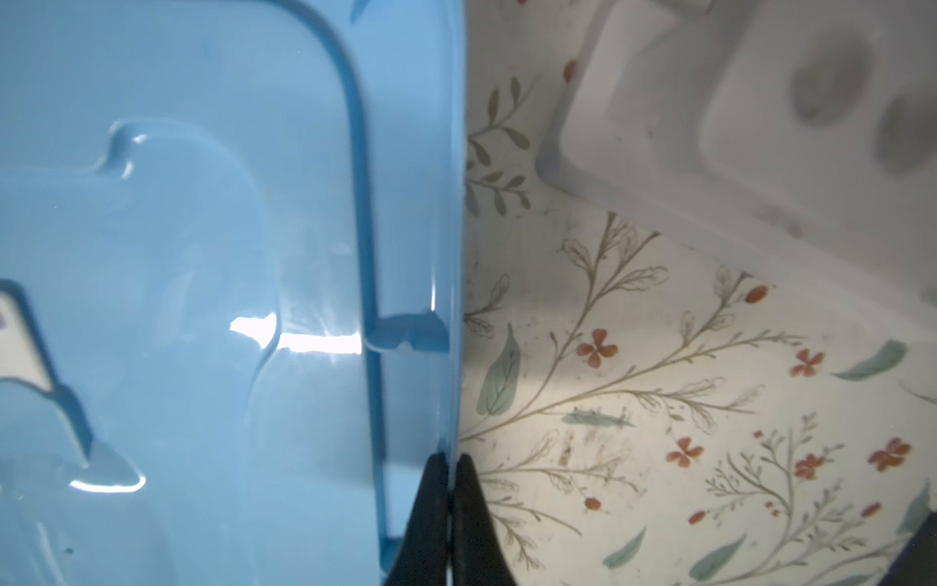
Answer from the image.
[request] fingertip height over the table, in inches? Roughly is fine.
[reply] 1
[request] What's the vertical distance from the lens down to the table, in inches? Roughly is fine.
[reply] 4
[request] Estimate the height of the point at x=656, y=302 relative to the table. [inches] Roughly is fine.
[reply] 0
